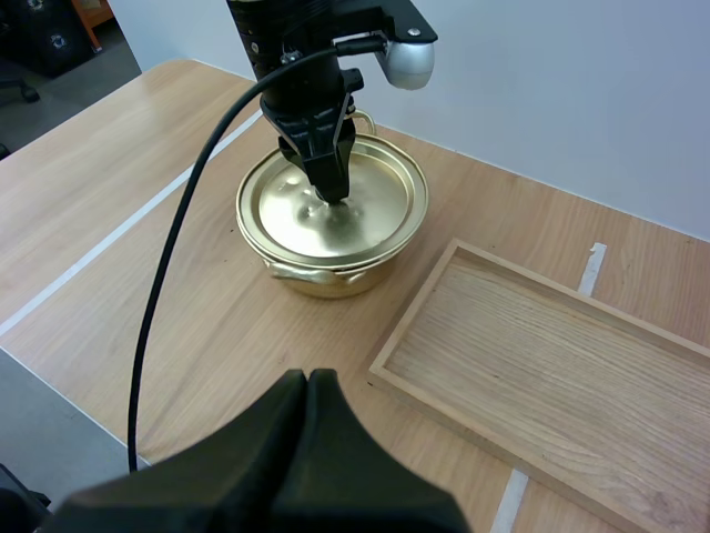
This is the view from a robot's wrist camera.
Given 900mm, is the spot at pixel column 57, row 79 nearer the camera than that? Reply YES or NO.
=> NO
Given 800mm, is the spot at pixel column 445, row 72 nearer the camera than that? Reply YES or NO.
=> YES
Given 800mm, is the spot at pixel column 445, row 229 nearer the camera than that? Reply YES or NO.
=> YES
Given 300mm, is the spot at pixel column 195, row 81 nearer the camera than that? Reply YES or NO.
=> NO
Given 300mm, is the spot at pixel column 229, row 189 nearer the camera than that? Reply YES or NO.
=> NO
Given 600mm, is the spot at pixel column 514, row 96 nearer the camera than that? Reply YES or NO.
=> YES
